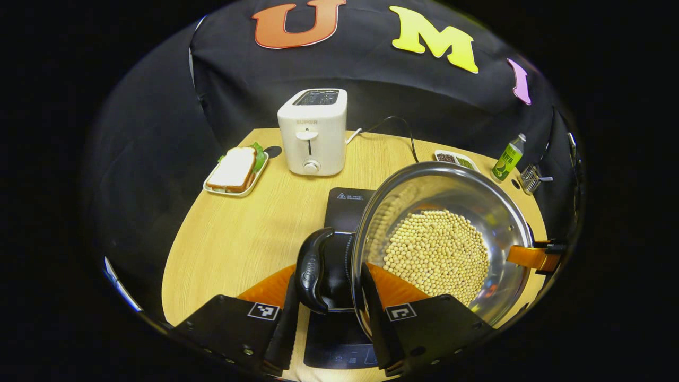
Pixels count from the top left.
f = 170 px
> Kindly provide the distance between the induction cooktop @ (x=345, y=207) and the toaster @ (x=314, y=131). Answer in centimeters.
14.4
> What's the length of the vector from the pot @ (x=440, y=239) to the sandwich plate @ (x=245, y=193)? Answer in centimeters.
33.7
> Let me check the distance from the table @ (x=233, y=239) to the spot at (x=285, y=244). Answer in centimeters.
9.6
> Need depth of the toaster @ (x=314, y=131) from the camera. Answer in centimeters.
25.4
> Who is nearer to the camera, the sandwich plate @ (x=245, y=193) or the pot @ (x=440, y=239)?
pot
> Measure the straight-line distance from the spot at (x=431, y=275) to the spot at (x=208, y=227). Answer in centimeters.
36.7
> Which is the closer of the two, the table @ (x=233, y=239) or the spot at (x=431, y=275)?
spot at (x=431, y=275)
> I want to know how far the spot at (x=360, y=213) is from the camera. Answer in centimeters.
23.9
